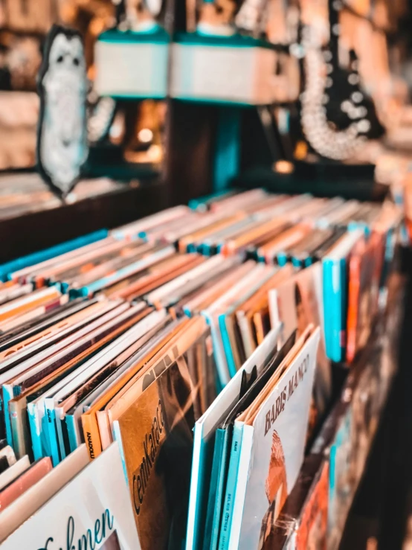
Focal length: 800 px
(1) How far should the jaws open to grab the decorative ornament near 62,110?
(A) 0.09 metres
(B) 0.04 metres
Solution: A
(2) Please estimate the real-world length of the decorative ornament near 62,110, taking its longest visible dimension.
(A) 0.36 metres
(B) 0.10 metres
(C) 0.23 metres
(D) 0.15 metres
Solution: A
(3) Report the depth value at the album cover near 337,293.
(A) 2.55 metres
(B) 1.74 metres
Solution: B
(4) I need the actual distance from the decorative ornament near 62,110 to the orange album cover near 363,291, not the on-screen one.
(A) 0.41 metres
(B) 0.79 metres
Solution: B
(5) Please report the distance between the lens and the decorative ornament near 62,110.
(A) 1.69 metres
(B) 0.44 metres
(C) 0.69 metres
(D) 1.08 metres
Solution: A
